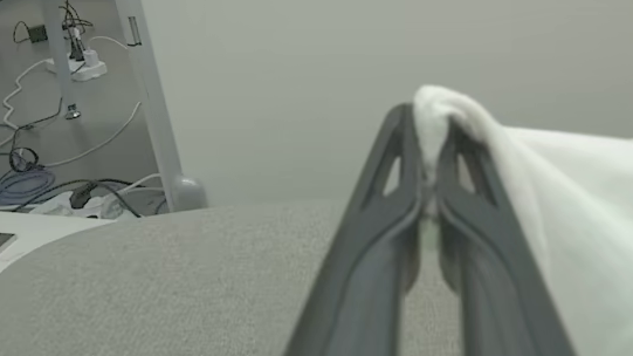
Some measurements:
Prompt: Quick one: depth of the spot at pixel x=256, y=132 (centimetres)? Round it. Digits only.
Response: 73

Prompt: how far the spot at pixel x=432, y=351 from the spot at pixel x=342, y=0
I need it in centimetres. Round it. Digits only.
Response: 41

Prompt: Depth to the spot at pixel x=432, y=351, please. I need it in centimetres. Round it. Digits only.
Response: 32

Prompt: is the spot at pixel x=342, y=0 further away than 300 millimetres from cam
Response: Yep.

